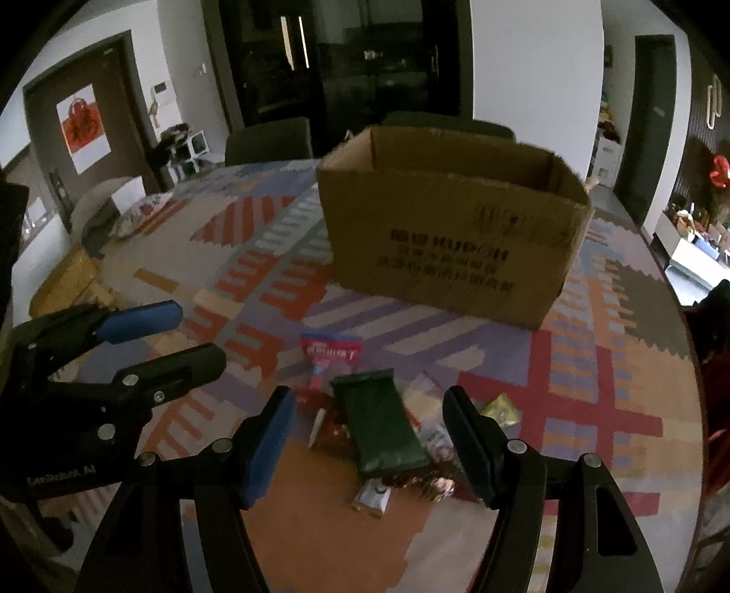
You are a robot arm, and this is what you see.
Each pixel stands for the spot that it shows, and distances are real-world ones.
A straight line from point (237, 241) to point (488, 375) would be 430 mm long.
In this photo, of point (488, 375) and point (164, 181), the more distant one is point (164, 181).
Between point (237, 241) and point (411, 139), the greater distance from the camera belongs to point (237, 241).
